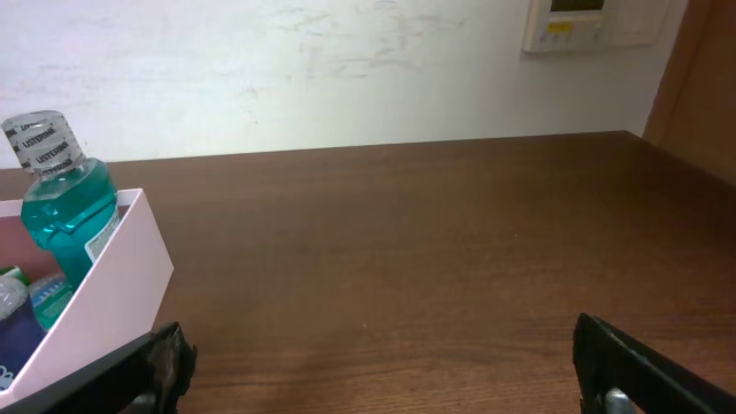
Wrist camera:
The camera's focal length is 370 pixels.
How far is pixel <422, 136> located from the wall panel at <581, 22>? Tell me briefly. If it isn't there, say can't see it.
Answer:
I get 28.7 cm.
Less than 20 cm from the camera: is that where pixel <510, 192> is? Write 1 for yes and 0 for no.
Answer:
0
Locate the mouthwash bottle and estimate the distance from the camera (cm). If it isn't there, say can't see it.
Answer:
<63, 207>, 23.5 cm
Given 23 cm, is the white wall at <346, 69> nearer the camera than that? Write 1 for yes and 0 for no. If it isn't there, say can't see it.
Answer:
0
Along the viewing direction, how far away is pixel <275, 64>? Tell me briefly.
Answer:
55.2 cm, roughly.
